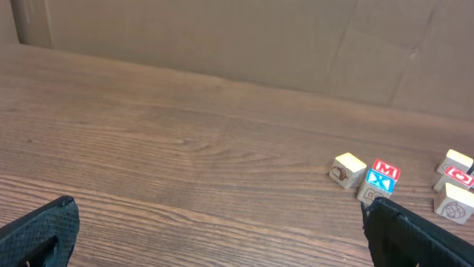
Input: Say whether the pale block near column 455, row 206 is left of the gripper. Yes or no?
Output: no
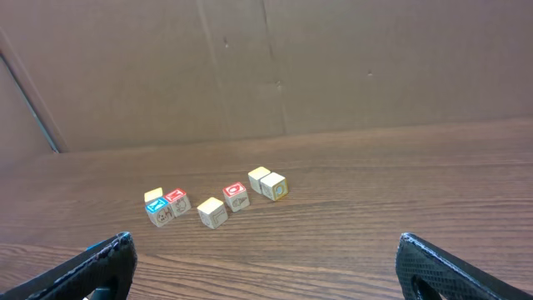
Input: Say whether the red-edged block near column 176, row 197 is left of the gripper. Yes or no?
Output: yes
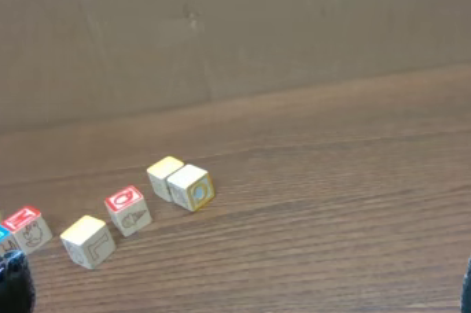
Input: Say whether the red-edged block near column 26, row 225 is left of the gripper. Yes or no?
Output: yes
